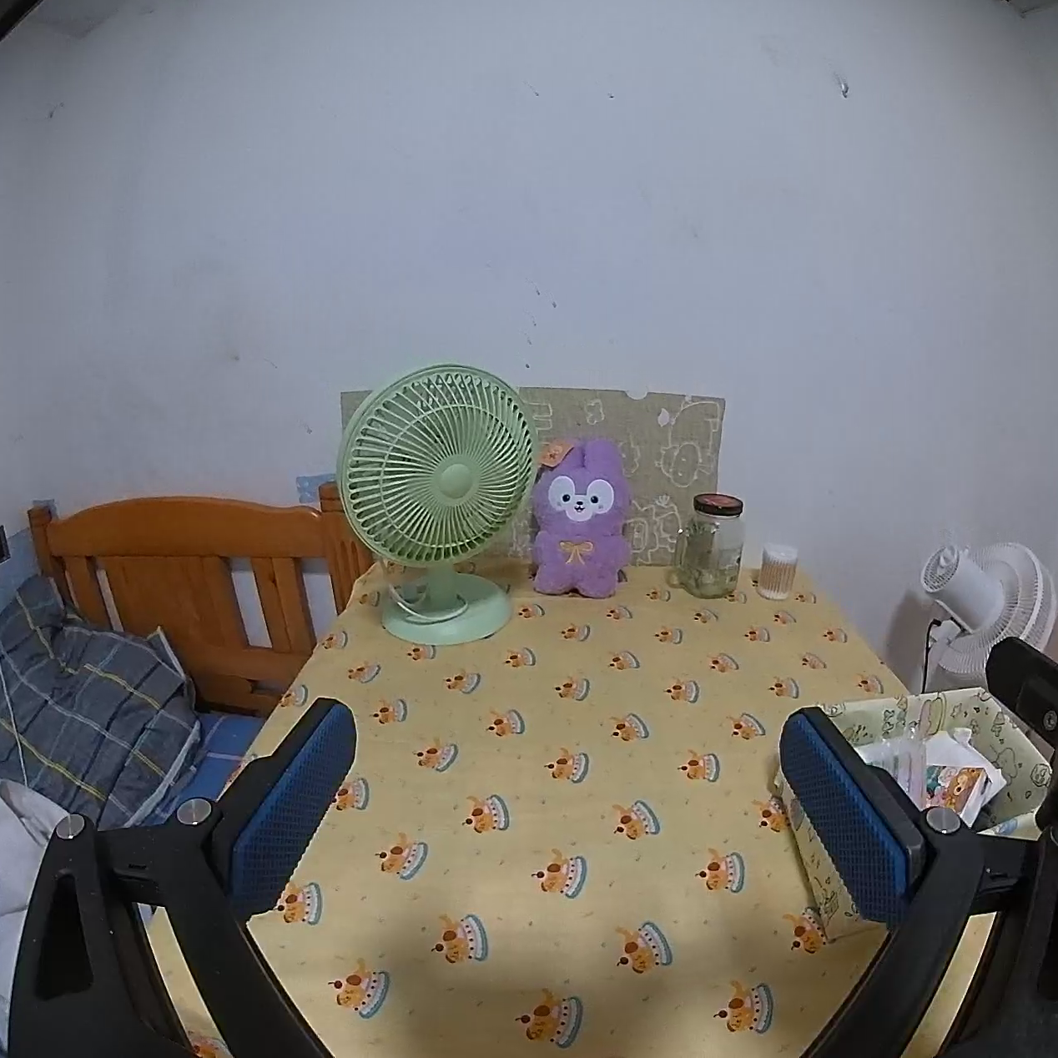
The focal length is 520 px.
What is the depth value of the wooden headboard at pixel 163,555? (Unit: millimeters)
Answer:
766 millimeters
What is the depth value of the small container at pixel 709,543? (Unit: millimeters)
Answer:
702 millimeters
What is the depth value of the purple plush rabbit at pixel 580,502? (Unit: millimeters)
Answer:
702 millimeters
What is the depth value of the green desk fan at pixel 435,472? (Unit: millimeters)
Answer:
476 millimeters
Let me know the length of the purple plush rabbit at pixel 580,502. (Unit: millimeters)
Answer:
222 millimeters
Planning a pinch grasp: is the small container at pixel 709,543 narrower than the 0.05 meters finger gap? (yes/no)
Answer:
no
